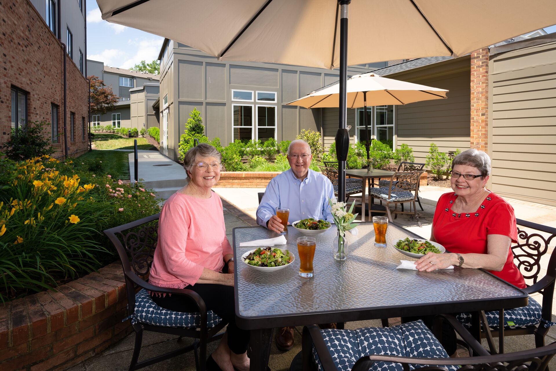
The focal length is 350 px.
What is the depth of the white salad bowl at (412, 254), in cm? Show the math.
Edges: (392, 244), (445, 250)
Real size ~ 30.9 cm
Size in pixels = sqrt((445 - 392)**2 + (250 - 244)**2) = 53 px
Distance = focal length * real size / size in pixels = 350 * 30.9 / 53 = 204.1 cm
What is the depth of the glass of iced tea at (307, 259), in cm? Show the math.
Edges: (306, 236), (306, 277)
Real size ~ 20.1 cm
Size in pixels = 277 - 236 = 41 px
Distance = focal length * real size / size in pixels = 350 * 20.1 / 41 = 171.6 cm
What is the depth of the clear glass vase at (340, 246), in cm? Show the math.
Edges: (338, 232), (338, 260)
Real size ~ 15.7 cm
Size in pixels = 260 - 232 = 28 px
Distance = focal length * real size / size in pixels = 350 * 15.7 / 28 = 196.2 cm
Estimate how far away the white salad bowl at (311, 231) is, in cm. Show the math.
Edges: (291, 223), (331, 226)
Real size ~ 28.0 cm
Size in pixels = sqrt((331 - 291)**2 + (226 - 223)**2) = 40 px
Distance = focal length * real size / size in pixels = 350 * 28.0 / 40 = 245.0 cm
